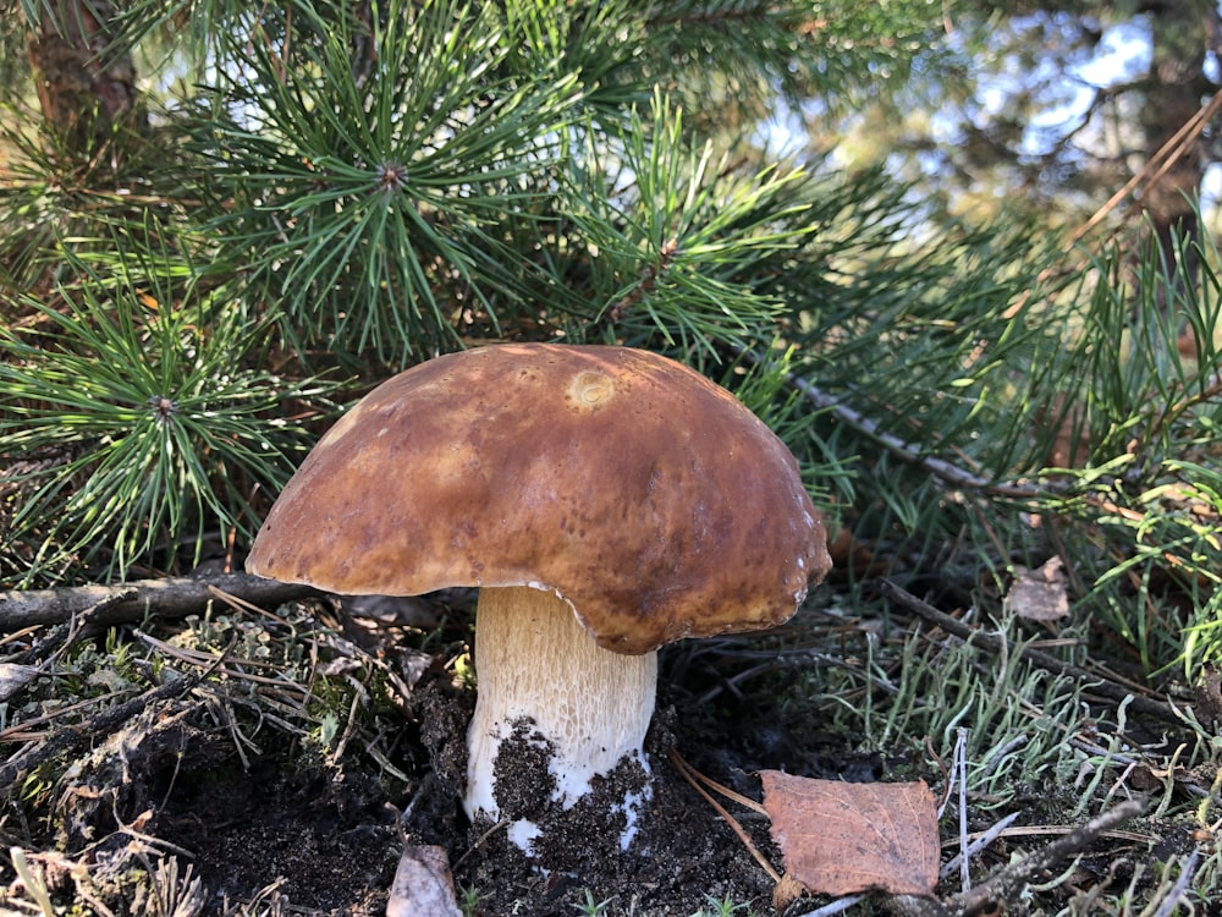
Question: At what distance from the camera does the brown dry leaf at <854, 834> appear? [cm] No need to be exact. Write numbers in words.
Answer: Twenty-five centimetres.

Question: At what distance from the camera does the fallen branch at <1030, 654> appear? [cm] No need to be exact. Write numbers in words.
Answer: Thirty-three centimetres.

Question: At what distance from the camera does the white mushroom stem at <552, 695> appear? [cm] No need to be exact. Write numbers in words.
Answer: Twenty-eight centimetres.

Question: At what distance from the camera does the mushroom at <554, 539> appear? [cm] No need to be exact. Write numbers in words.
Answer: Twenty-four centimetres.

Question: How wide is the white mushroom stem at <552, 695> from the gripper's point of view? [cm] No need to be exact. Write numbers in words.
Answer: Five centimetres.

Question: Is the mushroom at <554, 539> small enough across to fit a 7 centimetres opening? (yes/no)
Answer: No.

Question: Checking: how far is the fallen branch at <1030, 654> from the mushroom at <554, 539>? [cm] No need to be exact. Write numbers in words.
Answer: Seventeen centimetres.

